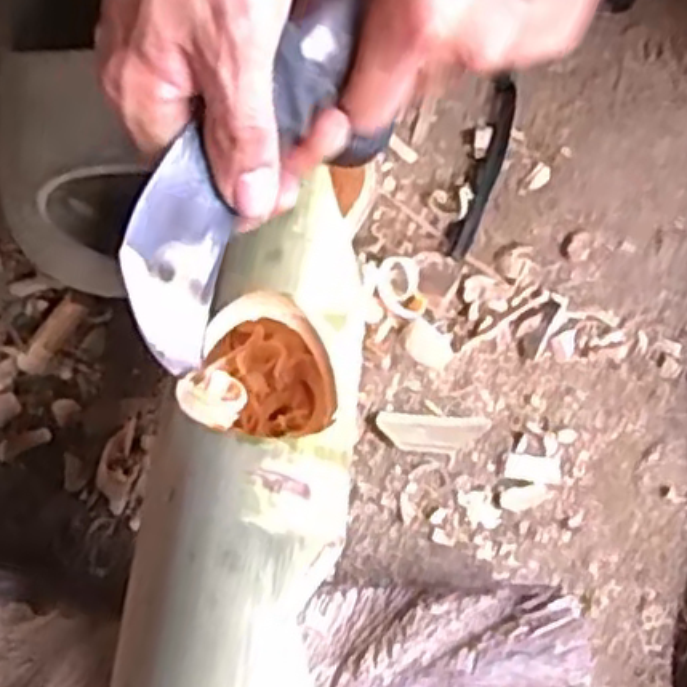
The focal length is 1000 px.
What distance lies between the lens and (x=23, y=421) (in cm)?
46.4

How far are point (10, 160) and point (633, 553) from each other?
0.347m

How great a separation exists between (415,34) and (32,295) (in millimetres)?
249

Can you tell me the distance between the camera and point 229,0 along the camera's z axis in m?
0.313

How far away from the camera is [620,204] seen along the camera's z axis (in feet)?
1.776

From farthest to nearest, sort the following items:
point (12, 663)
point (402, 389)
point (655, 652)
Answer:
point (402, 389), point (655, 652), point (12, 663)

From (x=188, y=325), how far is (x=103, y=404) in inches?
4.89

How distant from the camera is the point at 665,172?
21.74 inches

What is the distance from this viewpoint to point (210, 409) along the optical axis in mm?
364

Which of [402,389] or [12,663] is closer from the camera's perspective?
[12,663]

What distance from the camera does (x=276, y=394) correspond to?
1.368 ft

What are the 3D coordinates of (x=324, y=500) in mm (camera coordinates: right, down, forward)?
(-7, 56, 347)

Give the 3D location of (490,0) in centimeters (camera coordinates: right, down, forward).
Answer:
(4.5, -10.4, 34.0)

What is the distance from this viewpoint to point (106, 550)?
44.5cm

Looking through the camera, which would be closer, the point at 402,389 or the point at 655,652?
the point at 655,652

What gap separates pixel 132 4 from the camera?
1.046ft

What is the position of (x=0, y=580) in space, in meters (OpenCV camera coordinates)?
(-0.136, 0.094, 0.381)

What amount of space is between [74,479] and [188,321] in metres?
0.134

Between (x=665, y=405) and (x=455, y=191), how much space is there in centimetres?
15.3

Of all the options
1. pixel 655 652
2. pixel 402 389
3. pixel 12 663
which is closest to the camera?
pixel 12 663

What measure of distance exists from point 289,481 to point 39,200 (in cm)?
21.5

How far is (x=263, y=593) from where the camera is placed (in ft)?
1.030
